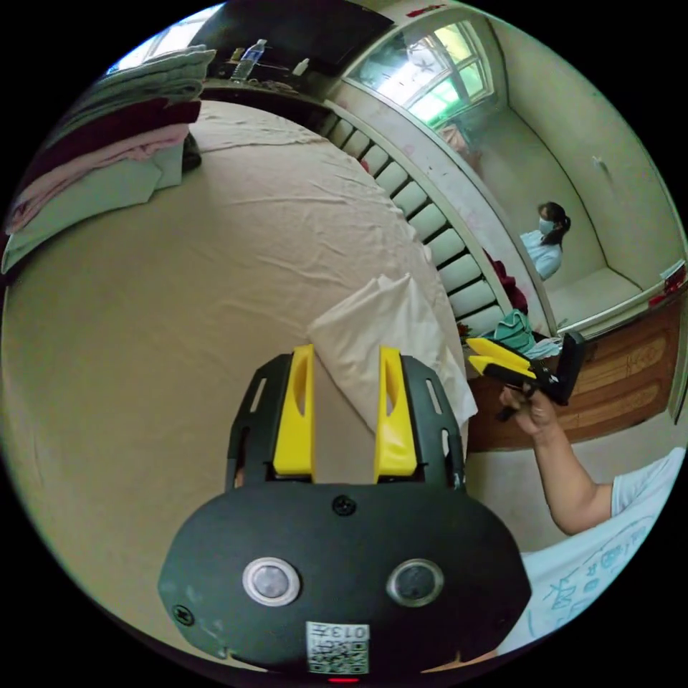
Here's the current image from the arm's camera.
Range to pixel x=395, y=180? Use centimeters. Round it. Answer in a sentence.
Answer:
Pixel x=395, y=180 is at a depth of 74 centimeters.
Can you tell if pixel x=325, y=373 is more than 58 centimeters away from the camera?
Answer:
no
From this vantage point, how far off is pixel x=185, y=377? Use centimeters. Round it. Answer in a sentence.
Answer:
Relative to the camera, pixel x=185, y=377 sits at a depth of 16 centimeters.
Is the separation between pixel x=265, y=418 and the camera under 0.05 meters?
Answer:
no
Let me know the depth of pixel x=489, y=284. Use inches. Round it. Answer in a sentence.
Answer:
From where the picture was taken, pixel x=489, y=284 is about 26 inches away.
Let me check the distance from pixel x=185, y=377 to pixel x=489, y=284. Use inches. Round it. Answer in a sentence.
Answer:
A straight line from pixel x=185, y=377 to pixel x=489, y=284 would be 37 inches long.
